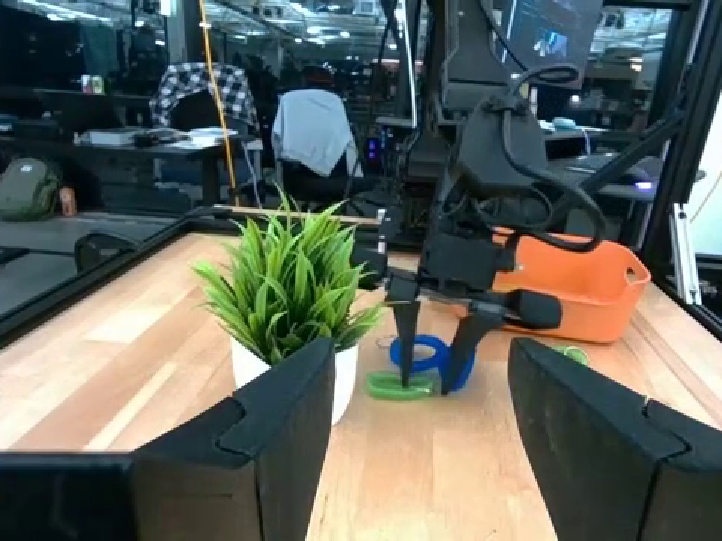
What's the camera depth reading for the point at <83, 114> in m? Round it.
Looks like 2.51 m.

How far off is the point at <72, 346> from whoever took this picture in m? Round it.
Looks like 0.45 m.

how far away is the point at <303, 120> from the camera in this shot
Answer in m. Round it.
Estimated at 1.47 m.

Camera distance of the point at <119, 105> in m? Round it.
Its depth is about 2.57 m.

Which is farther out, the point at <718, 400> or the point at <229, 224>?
The point at <229, 224> is more distant.

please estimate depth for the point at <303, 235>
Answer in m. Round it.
Close to 0.32 m.

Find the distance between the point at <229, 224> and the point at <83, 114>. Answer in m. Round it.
Estimated: 2.21 m.

